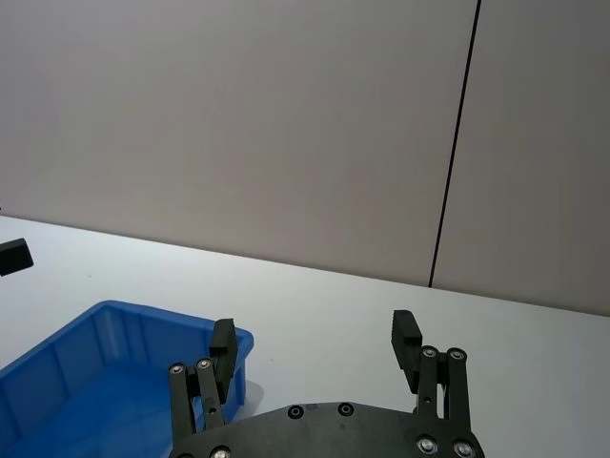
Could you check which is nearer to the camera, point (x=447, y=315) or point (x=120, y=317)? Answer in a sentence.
Looking at point (x=447, y=315) and point (x=120, y=317), the camera sits closer to point (x=120, y=317).

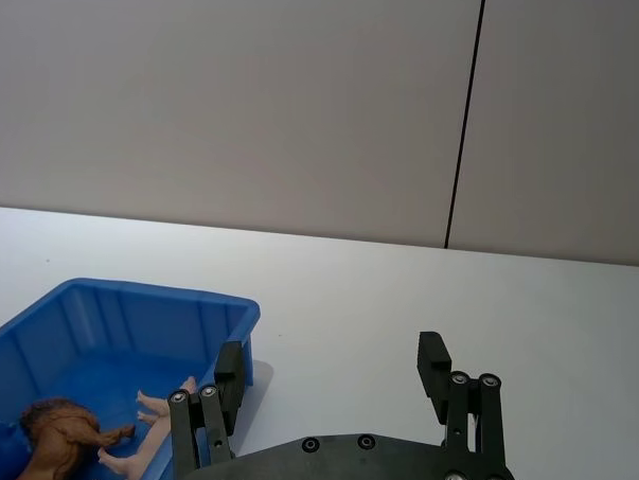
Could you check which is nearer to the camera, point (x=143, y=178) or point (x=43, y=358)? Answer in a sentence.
Looking at point (x=143, y=178) and point (x=43, y=358), the camera sits closer to point (x=43, y=358).

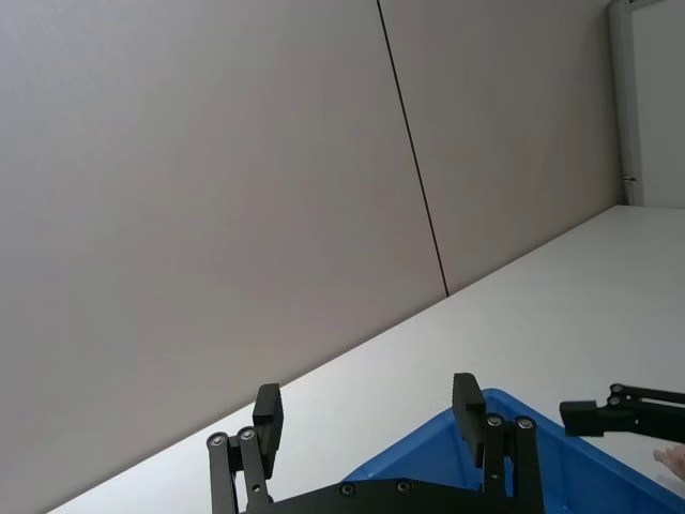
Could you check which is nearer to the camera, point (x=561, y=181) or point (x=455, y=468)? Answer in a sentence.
Looking at point (x=561, y=181) and point (x=455, y=468), the camera sits closer to point (x=455, y=468).

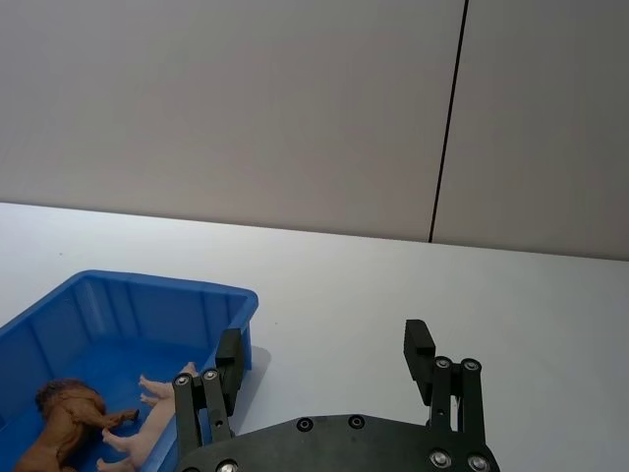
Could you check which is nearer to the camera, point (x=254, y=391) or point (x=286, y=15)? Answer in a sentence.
Looking at point (x=254, y=391) and point (x=286, y=15), the camera sits closer to point (x=254, y=391).

